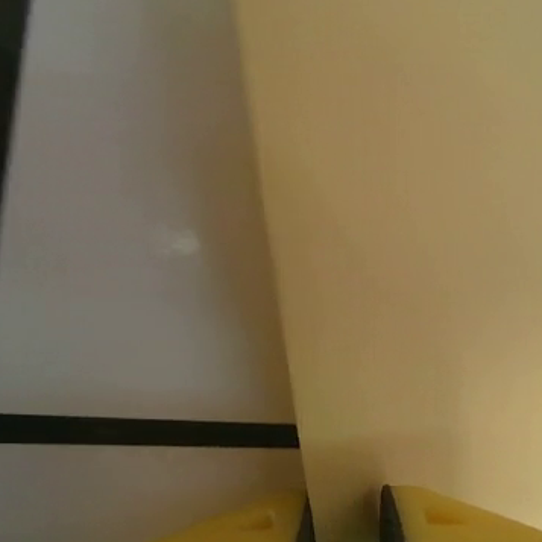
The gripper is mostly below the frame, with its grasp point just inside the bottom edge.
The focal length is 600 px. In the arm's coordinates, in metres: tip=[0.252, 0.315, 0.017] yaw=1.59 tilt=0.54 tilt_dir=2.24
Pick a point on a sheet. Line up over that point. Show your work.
Sheet: pixel (489, 231)
Spot straight below the gripper: (331, 500)
Gap right in the image ≈ 0.032 m
Gap up in the image ≈ 0.042 m
Image right, in the arm's axes = (cos(yaw), sin(yaw)) = (cos(1.59), sin(1.59)) = (-0.019, 1.000)
Image up, in the arm's axes = (-sin(yaw), cos(yaw)) = (-1.000, -0.019)
Move = gap right × image right + gap up × image up = 0.032 × (-0.019, 1.000) + 0.042 × (-1.000, -0.019) = (-0.043, 0.031) m
New position = tip + move = (0.252, 0.315) + (-0.043, 0.031) = (0.209, 0.346) m
Length of the move = √((-0.043)² + 0.031²) = 0.053 m
Lined up before moving (within 0.02 m)? 0.053 ≥ 0.02, so no
